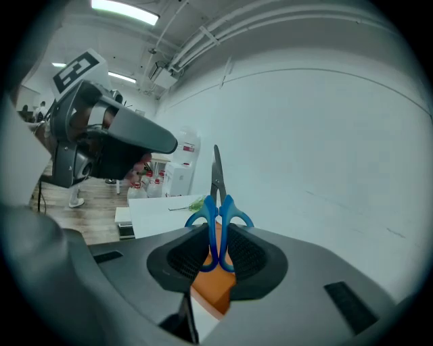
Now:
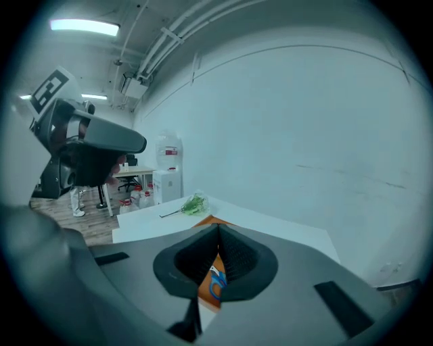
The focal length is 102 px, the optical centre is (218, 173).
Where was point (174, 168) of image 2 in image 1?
[188, 164]
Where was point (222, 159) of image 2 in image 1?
[235, 166]
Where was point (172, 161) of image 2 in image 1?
[188, 157]
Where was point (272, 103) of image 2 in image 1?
[295, 124]
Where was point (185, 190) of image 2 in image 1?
[193, 186]
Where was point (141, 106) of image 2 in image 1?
[167, 96]
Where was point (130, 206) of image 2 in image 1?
[139, 189]
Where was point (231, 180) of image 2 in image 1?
[239, 189]
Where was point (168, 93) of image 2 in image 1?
[196, 90]
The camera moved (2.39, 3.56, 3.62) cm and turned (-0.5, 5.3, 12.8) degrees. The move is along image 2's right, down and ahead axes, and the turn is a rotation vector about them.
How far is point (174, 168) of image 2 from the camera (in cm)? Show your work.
Match in image 1: (188, 164)
Lens distortion: small
Corrected for the turn = (188, 164) rotated by (0.5, -5.3, -12.8) degrees = (176, 171)
Parallax in y = 171 - 168 = 3 px, too small to triangulate
Estimated depth: about 126.8 cm
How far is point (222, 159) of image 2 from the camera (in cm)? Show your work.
Match in image 1: (235, 166)
Lens distortion: small
Corrected for the turn = (235, 166) rotated by (0.5, -5.3, -12.8) degrees = (223, 163)
Parallax in y = 163 - 159 = 4 px, too small to triangulate
Estimated depth: about 92.0 cm
